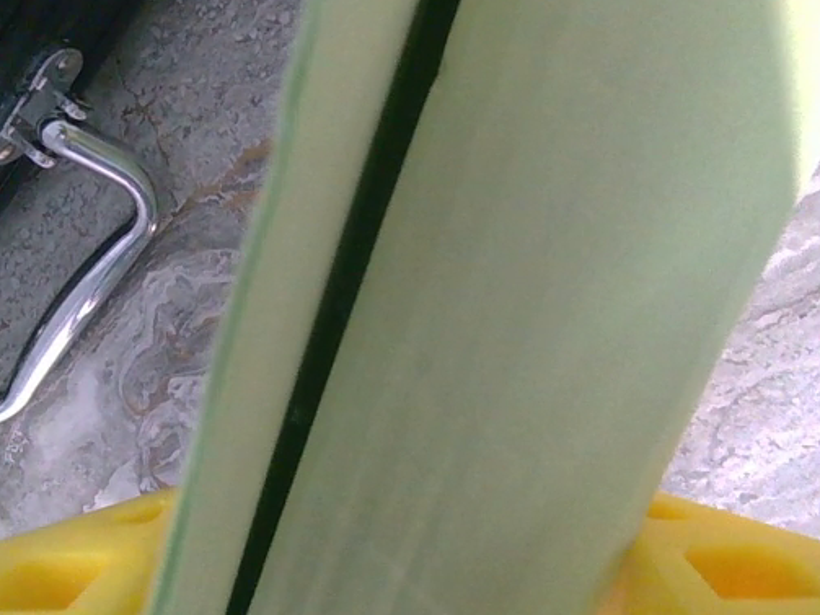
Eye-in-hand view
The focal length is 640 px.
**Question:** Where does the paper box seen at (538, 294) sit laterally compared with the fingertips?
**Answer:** Maybe 0.5 inches right.

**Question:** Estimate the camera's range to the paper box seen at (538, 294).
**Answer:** The camera is 2.3 inches from the paper box seen at (538, 294).

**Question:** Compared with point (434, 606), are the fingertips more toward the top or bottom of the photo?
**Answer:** The fingertips are closer to the top edge than point (434, 606).

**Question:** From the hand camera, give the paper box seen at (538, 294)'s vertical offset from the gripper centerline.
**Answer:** Roughly 1.8 inches up.

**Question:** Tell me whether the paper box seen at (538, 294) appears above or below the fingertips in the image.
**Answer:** The paper box seen at (538, 294) appears above the fingertips in the image.

